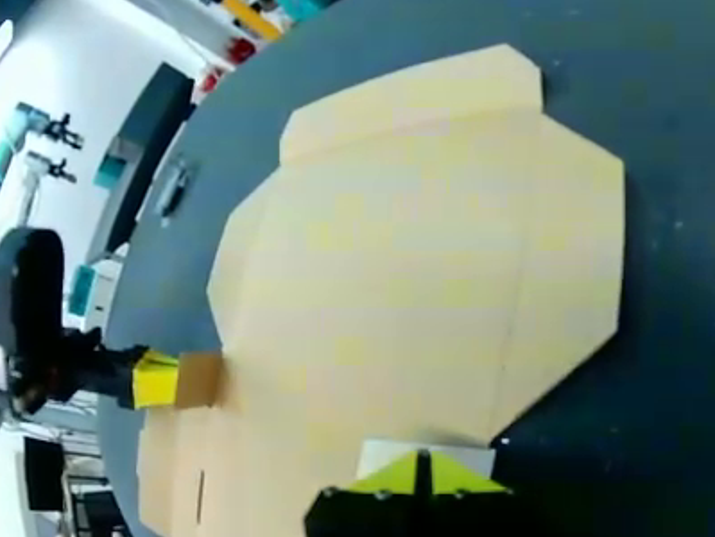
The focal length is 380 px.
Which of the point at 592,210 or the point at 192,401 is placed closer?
the point at 592,210

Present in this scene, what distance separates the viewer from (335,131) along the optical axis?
0.232m

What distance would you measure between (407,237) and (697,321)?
0.121 metres

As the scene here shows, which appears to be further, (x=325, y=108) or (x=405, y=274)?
(x=325, y=108)

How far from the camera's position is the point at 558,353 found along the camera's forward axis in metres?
0.103

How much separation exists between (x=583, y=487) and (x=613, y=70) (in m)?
0.171

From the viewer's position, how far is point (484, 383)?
11.7 cm

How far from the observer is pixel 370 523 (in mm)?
63

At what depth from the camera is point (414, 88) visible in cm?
19.0

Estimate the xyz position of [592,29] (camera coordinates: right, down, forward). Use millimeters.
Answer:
(113, -131, 138)

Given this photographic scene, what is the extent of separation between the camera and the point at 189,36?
8.805ft

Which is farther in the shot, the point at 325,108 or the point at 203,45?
the point at 203,45

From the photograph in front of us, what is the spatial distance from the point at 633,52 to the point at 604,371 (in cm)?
14.8

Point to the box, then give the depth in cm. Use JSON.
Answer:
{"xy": [420, 262], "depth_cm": 15.5}

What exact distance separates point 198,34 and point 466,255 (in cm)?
371.0

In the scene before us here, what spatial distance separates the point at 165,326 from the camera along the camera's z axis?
345 millimetres

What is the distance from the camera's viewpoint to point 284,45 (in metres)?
0.446

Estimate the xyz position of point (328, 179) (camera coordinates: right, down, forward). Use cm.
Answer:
(-1.8, -5.4, 22.4)
